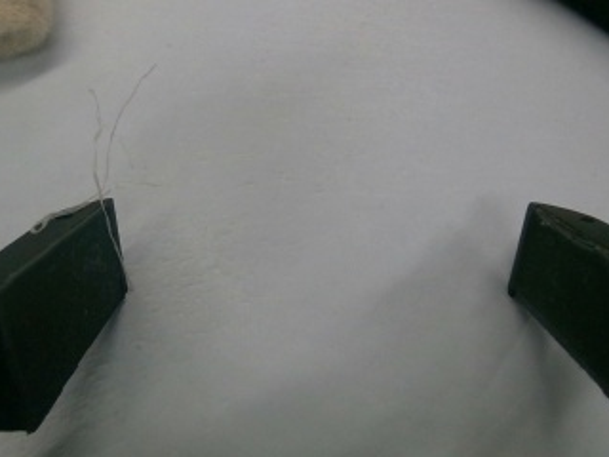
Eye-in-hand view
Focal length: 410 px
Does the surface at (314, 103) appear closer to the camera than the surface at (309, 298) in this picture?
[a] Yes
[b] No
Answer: [b] No
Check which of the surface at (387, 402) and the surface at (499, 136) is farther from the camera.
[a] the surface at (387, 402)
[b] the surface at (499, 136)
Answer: [b] the surface at (499, 136)
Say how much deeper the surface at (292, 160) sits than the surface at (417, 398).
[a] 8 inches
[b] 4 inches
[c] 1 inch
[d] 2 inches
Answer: [c] 1 inch
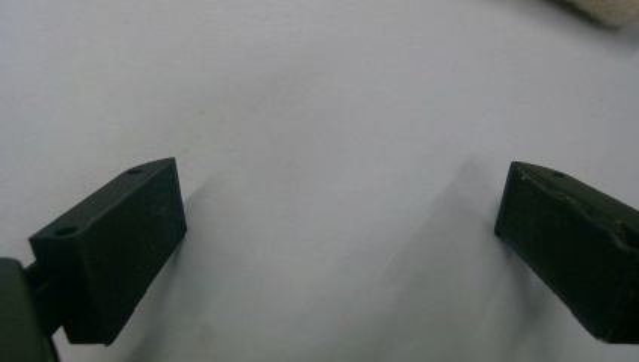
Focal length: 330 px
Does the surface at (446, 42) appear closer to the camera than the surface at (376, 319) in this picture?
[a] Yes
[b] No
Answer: [b] No
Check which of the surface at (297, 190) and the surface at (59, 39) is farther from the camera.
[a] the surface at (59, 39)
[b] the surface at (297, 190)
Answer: [a] the surface at (59, 39)
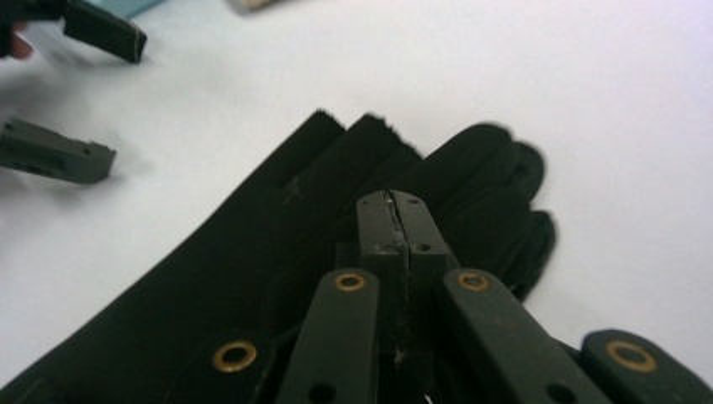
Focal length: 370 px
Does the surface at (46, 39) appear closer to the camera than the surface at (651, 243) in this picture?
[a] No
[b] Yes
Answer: [a] No
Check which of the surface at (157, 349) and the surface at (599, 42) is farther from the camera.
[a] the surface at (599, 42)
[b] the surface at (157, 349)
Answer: [a] the surface at (599, 42)
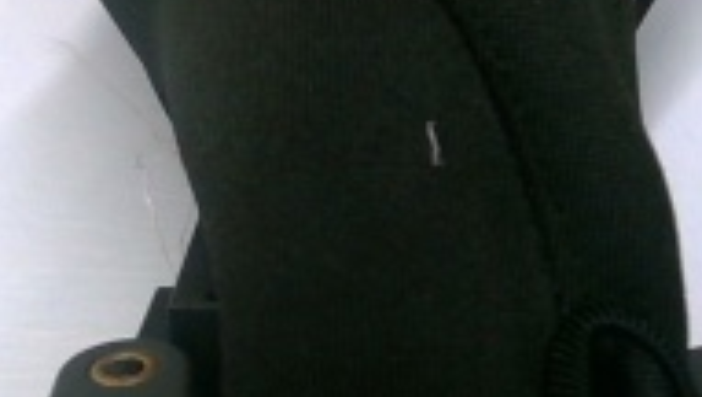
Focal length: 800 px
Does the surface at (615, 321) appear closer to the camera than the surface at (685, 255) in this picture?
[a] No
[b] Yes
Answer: [b] Yes
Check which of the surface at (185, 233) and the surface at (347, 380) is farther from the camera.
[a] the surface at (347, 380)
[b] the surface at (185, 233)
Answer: [b] the surface at (185, 233)
